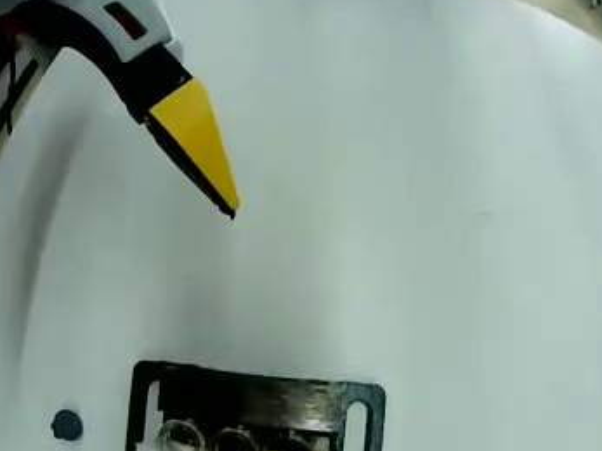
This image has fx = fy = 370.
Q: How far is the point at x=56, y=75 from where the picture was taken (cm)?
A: That's 28.6 centimetres.
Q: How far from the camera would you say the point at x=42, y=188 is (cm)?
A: Somewhere near 23.0 centimetres.
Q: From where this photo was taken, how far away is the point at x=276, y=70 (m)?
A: Roughly 0.282 metres from the viewpoint.
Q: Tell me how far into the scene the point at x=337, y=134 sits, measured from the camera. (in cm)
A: I'd say 25.5 centimetres.
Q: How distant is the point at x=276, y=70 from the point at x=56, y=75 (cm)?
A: Best guess: 22.0 centimetres.
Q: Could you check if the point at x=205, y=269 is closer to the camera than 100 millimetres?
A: no
